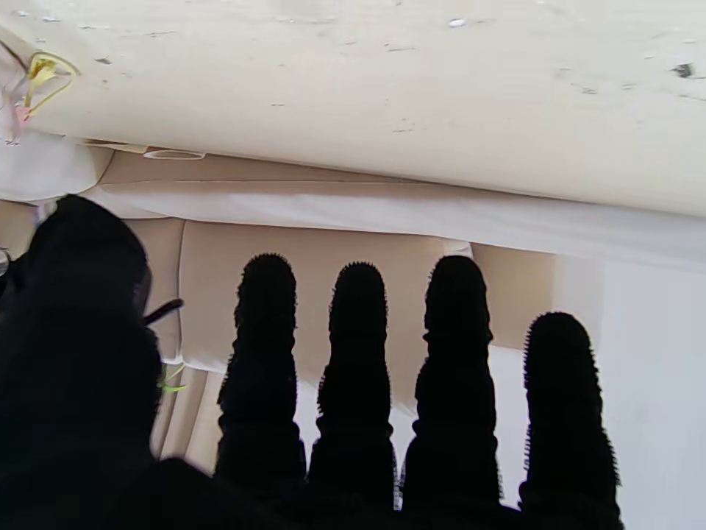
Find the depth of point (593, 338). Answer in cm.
42.5
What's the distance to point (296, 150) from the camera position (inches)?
20.5
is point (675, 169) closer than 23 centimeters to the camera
no
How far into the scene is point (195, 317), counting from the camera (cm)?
56.8
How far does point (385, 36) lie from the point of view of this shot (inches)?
10.1
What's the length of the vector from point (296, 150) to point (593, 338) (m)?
0.415
